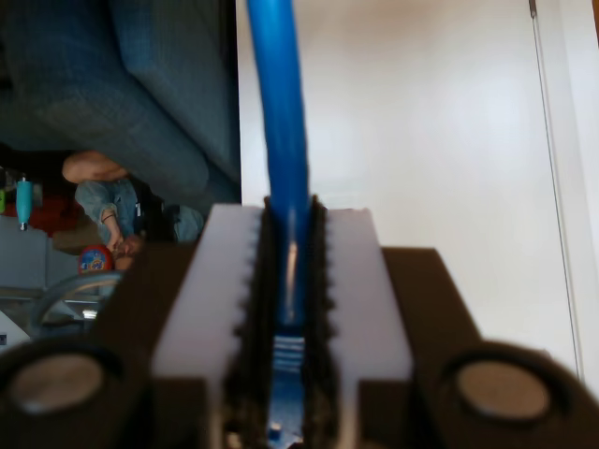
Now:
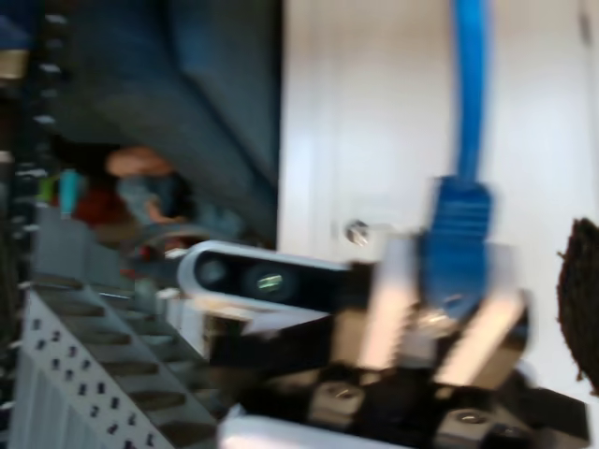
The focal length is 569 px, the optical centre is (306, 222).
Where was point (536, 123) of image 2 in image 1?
[486, 99]
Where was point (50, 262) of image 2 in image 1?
[10, 274]
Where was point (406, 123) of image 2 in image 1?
[360, 107]
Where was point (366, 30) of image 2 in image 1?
[313, 16]
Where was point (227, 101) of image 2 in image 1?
[176, 98]
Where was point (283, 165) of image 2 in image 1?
[240, 158]
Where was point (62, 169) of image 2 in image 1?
[18, 179]
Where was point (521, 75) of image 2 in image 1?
[469, 52]
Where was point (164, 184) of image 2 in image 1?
[120, 186]
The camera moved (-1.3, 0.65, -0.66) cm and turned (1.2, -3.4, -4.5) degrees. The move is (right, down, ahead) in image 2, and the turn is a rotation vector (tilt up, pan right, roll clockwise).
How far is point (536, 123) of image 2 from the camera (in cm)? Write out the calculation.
In image 1: (486, 99)
Lens distortion: small
Without the rotation = (486, 99) rotated by (-1.2, 3.4, 4.5) degrees = (532, 125)
Disparity in x = 532 - 536 = -4 px, too small to triangulate
Depth by eye ~ 167.6 cm
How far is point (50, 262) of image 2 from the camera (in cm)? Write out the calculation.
In image 1: (10, 274)
Lens distortion: small
Without the rotation = (10, 274) rotated by (-1.2, 3.4, 4.5) degrees = (48, 263)
Disparity in x = 48 - 50 = -2 px, too small to triangulate
Depth by eye ~ 441.8 cm
